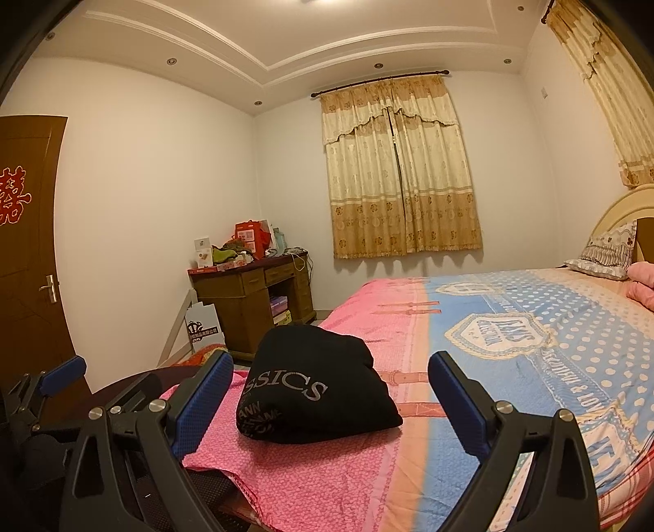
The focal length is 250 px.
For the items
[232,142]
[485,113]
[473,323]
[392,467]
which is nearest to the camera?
[392,467]

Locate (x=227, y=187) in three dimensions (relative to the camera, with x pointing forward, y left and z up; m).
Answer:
(2.180, 0.984, 0.919)

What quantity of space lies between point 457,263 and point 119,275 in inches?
105.78

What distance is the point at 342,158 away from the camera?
230.4 centimetres

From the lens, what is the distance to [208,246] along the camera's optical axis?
1802mm

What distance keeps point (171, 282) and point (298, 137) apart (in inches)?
77.54

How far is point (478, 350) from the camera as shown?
556mm

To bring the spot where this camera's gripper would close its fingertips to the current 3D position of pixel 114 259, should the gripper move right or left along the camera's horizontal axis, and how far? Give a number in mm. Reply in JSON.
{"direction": "left", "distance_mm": 1341}

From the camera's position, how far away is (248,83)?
1.870 metres

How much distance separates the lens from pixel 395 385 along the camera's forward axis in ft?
1.597

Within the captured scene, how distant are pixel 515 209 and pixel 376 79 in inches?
75.21

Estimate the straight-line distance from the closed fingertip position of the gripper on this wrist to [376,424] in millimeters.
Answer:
277

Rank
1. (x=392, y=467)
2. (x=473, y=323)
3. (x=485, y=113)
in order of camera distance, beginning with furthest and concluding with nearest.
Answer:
(x=485, y=113) → (x=473, y=323) → (x=392, y=467)

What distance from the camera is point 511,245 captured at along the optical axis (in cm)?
189.0

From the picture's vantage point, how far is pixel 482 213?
195.4cm

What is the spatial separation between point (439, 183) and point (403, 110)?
0.838 metres

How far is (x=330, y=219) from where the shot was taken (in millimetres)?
2504

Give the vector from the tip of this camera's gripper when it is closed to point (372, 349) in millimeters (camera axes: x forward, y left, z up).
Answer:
(547, -118, -147)

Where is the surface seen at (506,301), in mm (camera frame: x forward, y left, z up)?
(844, -720, -78)

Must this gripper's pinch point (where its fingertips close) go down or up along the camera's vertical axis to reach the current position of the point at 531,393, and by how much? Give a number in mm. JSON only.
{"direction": "down", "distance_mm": 179}

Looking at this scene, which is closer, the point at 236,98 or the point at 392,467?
the point at 392,467

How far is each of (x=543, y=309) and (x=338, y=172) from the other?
2163 millimetres

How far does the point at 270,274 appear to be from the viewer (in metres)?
1.983

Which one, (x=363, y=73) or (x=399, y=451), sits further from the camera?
(x=363, y=73)

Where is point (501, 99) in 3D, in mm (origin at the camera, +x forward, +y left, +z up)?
(1580, -1742, 1852)

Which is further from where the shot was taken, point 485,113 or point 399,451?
point 485,113

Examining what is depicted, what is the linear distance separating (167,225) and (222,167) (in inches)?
35.54
